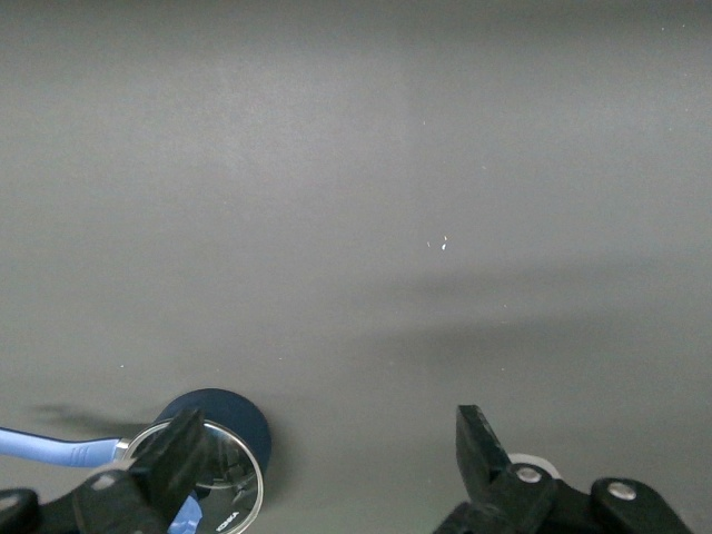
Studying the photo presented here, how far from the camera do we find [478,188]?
516 millimetres

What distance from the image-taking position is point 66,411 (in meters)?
0.58

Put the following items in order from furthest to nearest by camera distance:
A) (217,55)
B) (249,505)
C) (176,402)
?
(176,402) → (249,505) → (217,55)

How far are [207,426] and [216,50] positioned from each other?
0.43 metres

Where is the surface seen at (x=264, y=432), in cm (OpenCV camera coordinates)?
(-12.5, 21.0, 56.3)

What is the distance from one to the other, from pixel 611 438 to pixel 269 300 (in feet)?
1.63

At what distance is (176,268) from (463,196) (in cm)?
36.5

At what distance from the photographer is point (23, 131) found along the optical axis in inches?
19.91

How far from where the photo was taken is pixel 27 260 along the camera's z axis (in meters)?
0.54

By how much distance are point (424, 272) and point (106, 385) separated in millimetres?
446

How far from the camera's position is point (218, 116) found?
1.644ft

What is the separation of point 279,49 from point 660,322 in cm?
57.6

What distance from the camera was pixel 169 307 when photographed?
548 mm

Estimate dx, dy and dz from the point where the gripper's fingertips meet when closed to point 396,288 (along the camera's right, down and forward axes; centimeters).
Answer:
(5.7, -4.1, 37.8)

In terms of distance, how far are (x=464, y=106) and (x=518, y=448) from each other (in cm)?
45.4

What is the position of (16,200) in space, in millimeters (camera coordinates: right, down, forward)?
(-419, -87, 522)

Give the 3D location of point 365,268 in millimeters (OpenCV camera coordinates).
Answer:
(7, -4, 537)

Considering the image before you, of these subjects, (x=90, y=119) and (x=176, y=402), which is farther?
(x=176, y=402)

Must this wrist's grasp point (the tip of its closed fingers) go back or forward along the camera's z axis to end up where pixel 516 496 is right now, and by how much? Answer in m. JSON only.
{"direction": "back", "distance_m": 0.068}

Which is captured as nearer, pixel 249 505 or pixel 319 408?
pixel 249 505

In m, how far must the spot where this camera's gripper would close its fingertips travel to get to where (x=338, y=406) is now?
0.43

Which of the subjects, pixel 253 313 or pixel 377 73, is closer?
pixel 377 73

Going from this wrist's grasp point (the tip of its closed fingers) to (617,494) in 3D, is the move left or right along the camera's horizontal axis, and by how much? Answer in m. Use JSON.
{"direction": "right", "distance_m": 0.067}

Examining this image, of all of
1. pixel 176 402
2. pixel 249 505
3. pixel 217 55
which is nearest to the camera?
pixel 217 55

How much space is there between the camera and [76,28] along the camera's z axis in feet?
1.58

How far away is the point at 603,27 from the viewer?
0.48 m

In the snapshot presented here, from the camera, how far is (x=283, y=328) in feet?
1.81
